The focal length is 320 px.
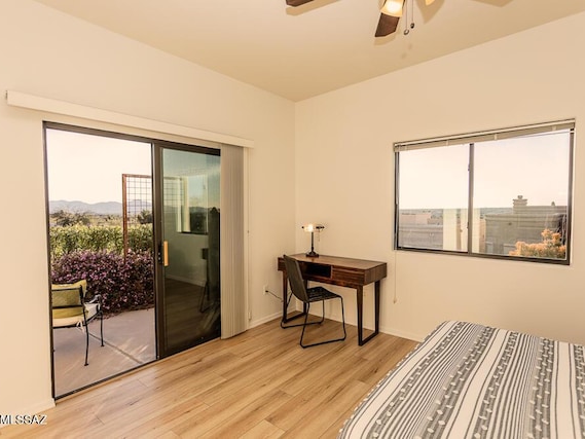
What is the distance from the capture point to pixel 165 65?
2.92m

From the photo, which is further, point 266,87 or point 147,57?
point 266,87

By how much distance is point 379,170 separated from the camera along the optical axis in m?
3.61

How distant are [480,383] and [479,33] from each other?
2.74 m

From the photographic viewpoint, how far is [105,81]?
2.54 meters

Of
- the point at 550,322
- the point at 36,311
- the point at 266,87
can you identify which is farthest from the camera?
the point at 266,87

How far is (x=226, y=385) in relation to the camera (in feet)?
8.38

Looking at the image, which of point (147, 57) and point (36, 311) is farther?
point (147, 57)

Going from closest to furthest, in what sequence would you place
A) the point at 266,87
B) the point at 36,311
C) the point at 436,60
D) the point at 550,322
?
the point at 36,311, the point at 550,322, the point at 436,60, the point at 266,87

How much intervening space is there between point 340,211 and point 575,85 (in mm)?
2342

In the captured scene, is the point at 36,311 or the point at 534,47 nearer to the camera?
the point at 36,311

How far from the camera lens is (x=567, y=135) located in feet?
8.73

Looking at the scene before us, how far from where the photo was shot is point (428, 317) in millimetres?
3325

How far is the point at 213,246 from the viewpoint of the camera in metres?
3.44

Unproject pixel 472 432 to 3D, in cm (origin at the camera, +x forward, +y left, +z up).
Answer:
(117, -65, -77)

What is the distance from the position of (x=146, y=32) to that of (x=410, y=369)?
3.07 m

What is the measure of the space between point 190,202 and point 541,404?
9.62 ft

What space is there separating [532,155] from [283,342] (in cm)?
292

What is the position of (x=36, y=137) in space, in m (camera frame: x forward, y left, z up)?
(2.20, 1.79, 0.57)

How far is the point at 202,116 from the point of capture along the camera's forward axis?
324 centimetres

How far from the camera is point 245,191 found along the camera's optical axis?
367cm

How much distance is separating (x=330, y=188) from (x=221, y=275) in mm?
1698

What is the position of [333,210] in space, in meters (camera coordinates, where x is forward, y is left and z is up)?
(4.01, -0.51, 0.12)
